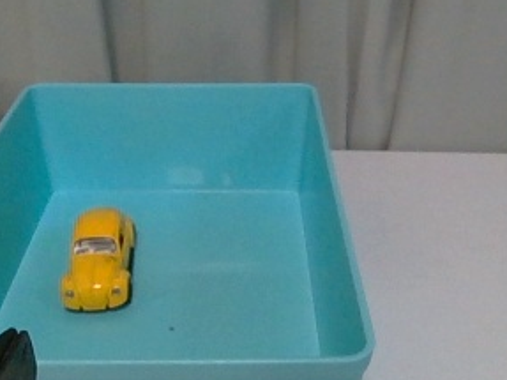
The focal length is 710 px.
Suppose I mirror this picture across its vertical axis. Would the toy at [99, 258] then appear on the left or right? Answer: right
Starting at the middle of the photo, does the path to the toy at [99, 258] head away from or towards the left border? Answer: towards
